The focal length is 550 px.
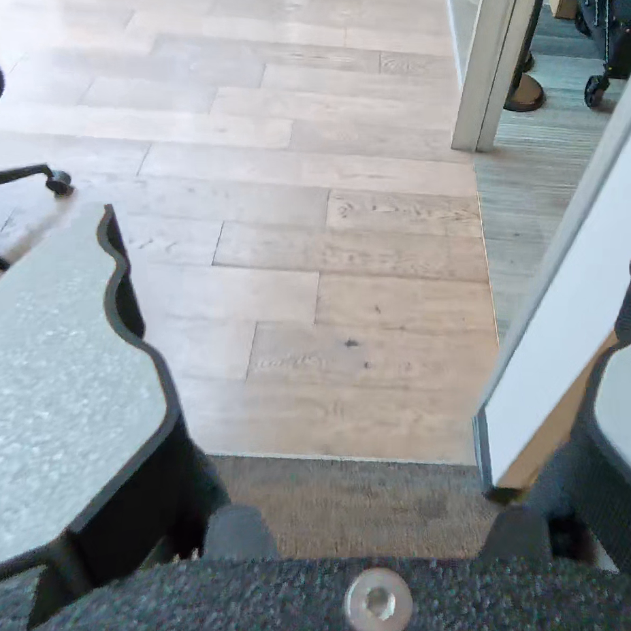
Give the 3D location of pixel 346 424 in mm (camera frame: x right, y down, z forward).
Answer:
(86, 237, 1322)

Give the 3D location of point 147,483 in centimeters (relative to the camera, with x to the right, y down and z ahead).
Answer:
(-1.9, 1.9, 7.4)

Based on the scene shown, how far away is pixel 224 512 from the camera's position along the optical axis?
6.5cm

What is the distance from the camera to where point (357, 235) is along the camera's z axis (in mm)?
1610

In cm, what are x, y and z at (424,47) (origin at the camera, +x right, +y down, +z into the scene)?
(46.9, -114.4, 213.5)

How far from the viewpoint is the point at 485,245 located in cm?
157.7

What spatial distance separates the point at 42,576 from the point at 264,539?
2.2 cm

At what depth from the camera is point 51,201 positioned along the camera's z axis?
169.7cm

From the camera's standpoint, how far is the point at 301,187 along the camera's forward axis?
5.618 ft

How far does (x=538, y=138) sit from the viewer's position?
1829 millimetres

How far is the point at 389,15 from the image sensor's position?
2275mm

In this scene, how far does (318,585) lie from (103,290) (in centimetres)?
6.1

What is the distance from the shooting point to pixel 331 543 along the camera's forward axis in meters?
1.201

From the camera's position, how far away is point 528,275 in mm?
1522
